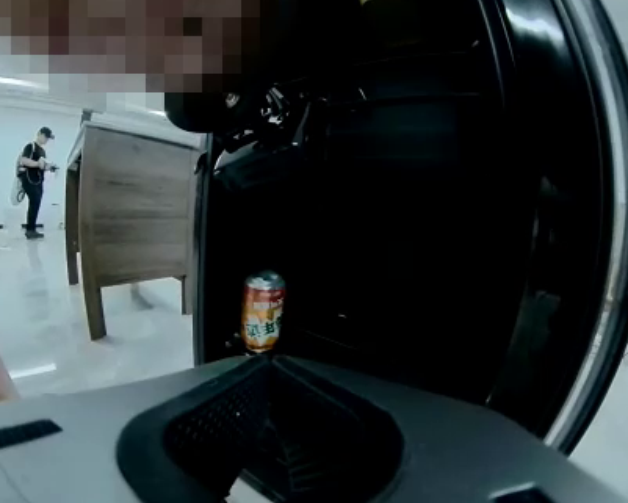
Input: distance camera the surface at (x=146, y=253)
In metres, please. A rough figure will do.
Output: roughly 0.78 m
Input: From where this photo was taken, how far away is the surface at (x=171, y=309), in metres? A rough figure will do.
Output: roughly 0.98 m
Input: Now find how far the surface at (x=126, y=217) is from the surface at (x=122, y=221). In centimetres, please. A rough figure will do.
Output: roughly 2 cm
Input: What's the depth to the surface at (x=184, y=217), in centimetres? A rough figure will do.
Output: roughly 90 cm
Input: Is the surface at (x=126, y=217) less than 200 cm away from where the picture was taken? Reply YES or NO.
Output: YES
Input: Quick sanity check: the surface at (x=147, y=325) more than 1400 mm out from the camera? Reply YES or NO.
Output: NO
